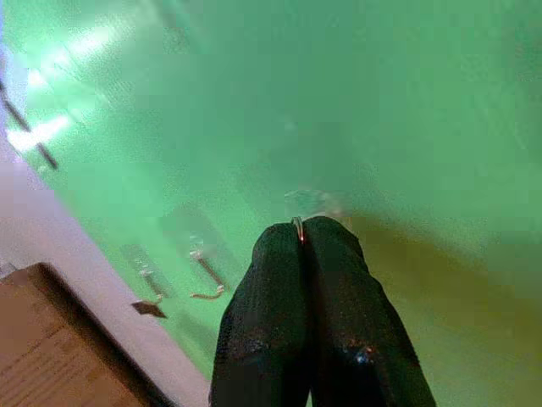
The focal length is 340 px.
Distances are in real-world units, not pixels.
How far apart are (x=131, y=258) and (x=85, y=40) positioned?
177 mm

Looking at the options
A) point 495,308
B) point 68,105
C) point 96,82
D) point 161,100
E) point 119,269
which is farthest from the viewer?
point 119,269

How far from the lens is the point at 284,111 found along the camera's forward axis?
98 millimetres

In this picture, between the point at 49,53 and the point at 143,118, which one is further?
the point at 49,53

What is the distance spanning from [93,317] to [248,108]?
776 millimetres

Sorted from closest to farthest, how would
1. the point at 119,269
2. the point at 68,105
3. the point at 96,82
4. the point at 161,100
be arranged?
1. the point at 161,100
2. the point at 96,82
3. the point at 68,105
4. the point at 119,269

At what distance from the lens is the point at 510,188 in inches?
2.92

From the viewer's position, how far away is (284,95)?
3.74 inches

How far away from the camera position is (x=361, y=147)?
0.297 ft

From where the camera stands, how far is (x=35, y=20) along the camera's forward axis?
0.519ft

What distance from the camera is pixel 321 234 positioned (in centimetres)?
9.0

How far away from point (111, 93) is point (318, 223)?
114 millimetres

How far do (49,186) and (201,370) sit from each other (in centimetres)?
23.1

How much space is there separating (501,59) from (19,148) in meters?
0.35

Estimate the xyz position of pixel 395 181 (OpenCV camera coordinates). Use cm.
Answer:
(3.3, -0.5, 9.0)

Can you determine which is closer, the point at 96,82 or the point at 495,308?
the point at 495,308

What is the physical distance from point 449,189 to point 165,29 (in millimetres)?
95

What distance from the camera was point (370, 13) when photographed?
0.07 metres

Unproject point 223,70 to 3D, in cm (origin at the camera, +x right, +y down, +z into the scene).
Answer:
(-1.4, -3.9, 10.2)

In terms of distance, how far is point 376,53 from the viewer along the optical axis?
7.5 centimetres

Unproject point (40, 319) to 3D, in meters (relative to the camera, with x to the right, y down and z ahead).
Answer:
(-0.443, 0.228, 0.655)

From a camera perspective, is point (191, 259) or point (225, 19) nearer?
point (225, 19)

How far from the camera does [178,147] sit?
0.14 metres
